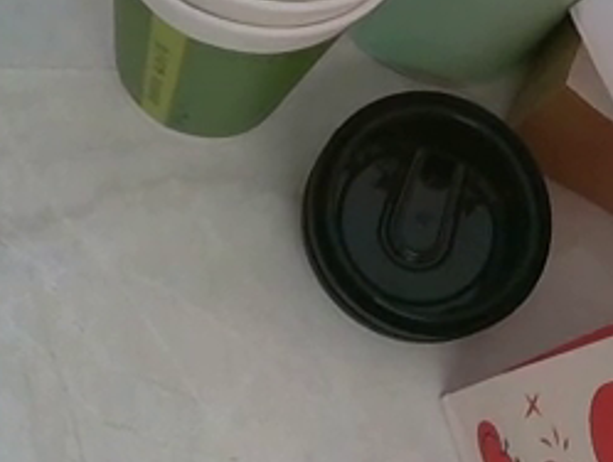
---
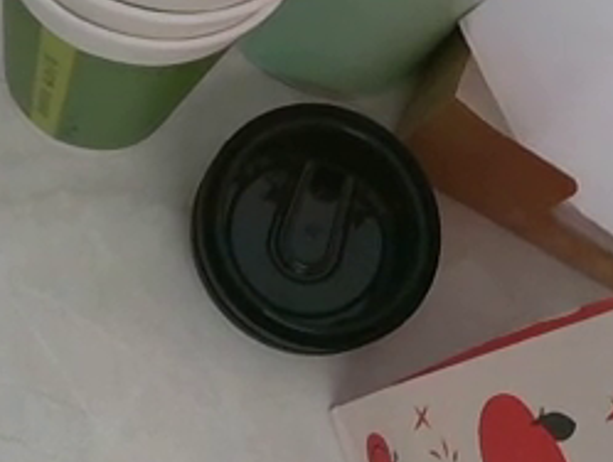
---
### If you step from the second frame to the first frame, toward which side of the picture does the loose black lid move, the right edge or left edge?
right edge

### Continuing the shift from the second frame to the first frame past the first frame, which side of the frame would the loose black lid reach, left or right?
right

